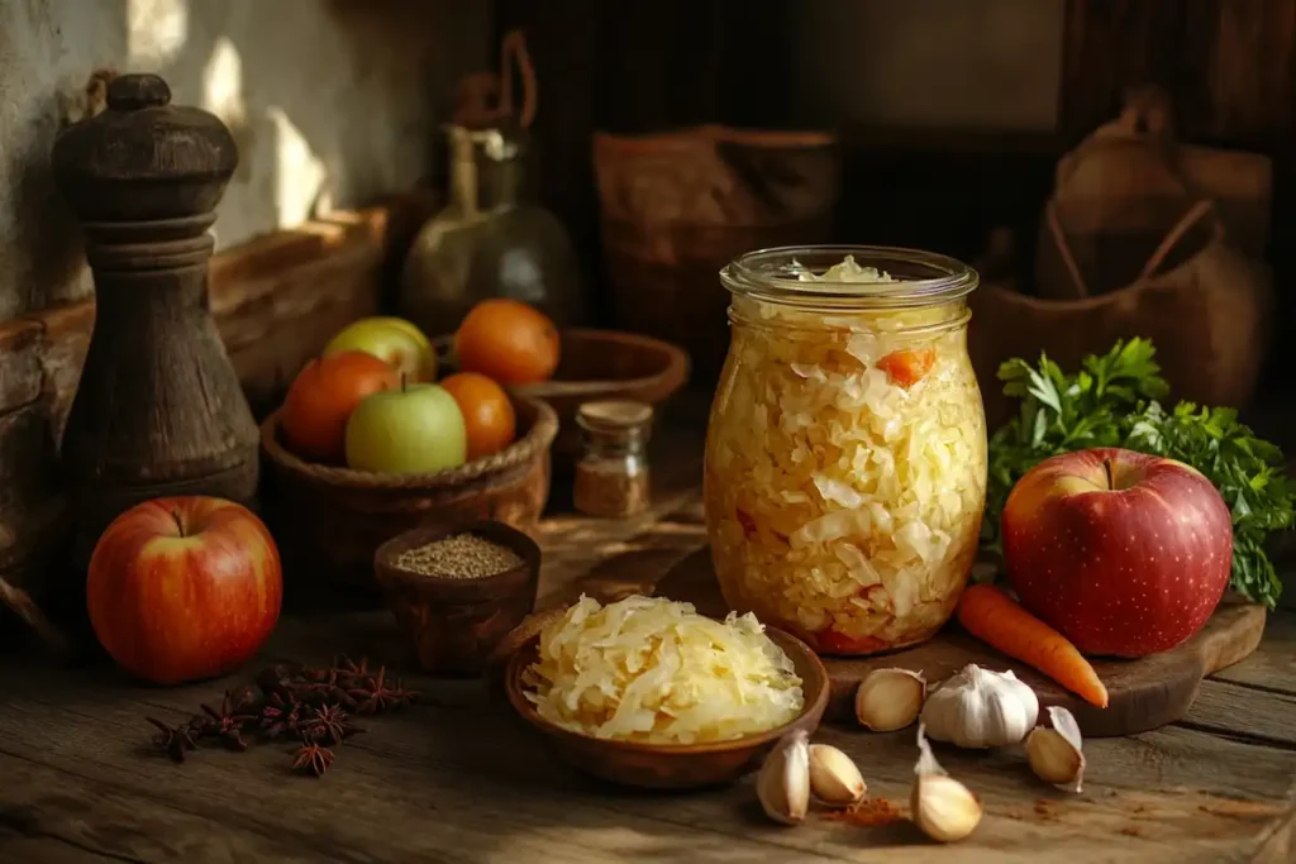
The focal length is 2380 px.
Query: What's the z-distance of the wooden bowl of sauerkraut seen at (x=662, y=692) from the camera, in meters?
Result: 0.864 meters
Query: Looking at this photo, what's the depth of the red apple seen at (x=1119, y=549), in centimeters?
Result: 91.8 centimeters
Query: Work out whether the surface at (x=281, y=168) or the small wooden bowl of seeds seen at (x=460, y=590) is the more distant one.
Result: The surface at (x=281, y=168)
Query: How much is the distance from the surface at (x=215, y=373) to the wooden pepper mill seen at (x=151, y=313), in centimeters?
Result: 4.1 centimeters
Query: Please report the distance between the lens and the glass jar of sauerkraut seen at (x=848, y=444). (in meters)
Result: 0.920 meters
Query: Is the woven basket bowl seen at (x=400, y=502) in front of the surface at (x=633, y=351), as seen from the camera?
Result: Yes
